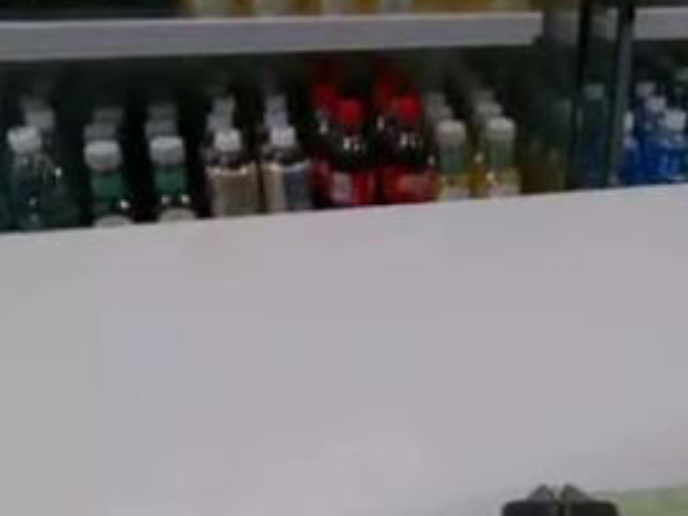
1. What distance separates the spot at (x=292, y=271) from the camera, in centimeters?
That's 32.2 centimeters.
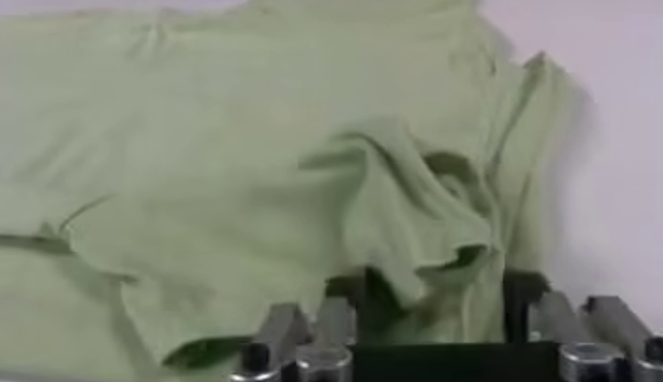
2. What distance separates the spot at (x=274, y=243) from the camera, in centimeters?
That's 28.9 centimeters.
